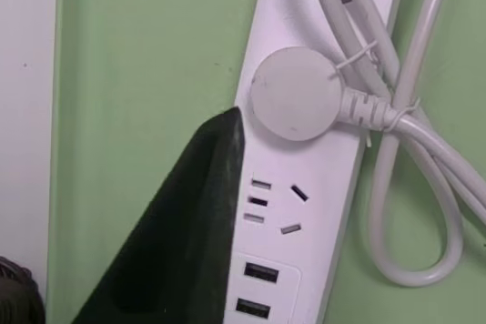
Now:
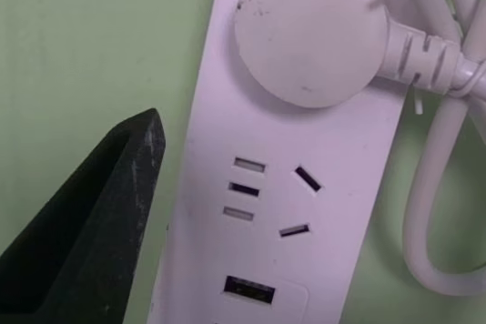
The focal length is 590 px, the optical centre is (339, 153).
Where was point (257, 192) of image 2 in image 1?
[266, 203]
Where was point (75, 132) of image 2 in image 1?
[144, 177]
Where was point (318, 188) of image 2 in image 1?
[306, 199]
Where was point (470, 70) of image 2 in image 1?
[393, 114]
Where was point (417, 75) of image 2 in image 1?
[361, 119]
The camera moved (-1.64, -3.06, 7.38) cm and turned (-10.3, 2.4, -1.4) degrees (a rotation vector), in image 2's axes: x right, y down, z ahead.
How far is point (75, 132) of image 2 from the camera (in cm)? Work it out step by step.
In image 1: (144, 177)
Lens distortion: small
Corrected for the turn = (144, 177) rotated by (10.3, -2.4, 1.4) degrees = (115, 65)
Parallax in y = 65 - 132 = -67 px
Pixels from centre = 65 - 153 = -88 px
Depth = (focal length * move down - pixels from centre * move ahead) / parallax = (590 * (-3.06) - (-88) * 7.38) / (-67) = (-1805.4 - (-649.44)) / (-67) = -1155.96 / (-67) = 17.3 cm
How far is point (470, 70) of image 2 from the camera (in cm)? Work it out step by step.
In image 1: (393, 114)
Lens distortion: small
Corrected for the turn = (393, 114) rotated by (10.3, -2.4, 1.4) degrees = (372, 6)
Parallax in x = 372 - 470 = -98 px
Pixels from centre = 372 - 339 = 33 px
Depth = (focal length * move right - pixels from centre * move ahead) / parallax = (590 * (-1.64) - 33 * 7.38) / (-98) = (-967.6 - 243.54) / (-98) = -1211.14 / (-98) = 12.4 cm
